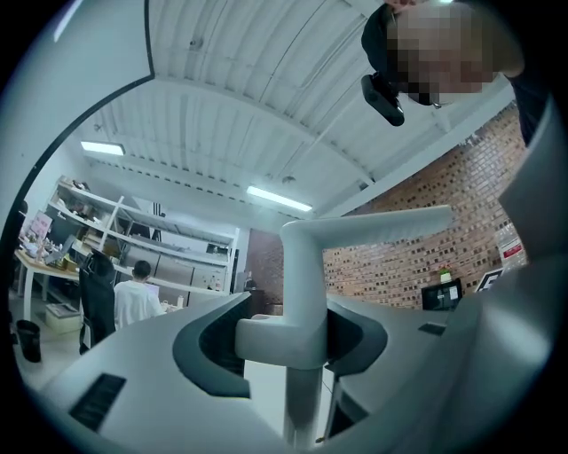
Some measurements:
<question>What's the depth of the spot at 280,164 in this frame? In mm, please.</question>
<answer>Estimated at 2040 millimetres.</answer>
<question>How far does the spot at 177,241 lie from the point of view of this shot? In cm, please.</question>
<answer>About 401.2 centimetres from the camera.</answer>
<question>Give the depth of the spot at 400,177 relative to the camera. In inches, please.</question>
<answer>Estimated at 61.1 inches.</answer>
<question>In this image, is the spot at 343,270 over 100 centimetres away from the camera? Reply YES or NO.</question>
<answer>YES</answer>
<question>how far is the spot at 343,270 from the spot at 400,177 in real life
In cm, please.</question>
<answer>Looks like 176.8 centimetres.</answer>
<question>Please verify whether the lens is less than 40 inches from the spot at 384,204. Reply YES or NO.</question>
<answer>NO</answer>
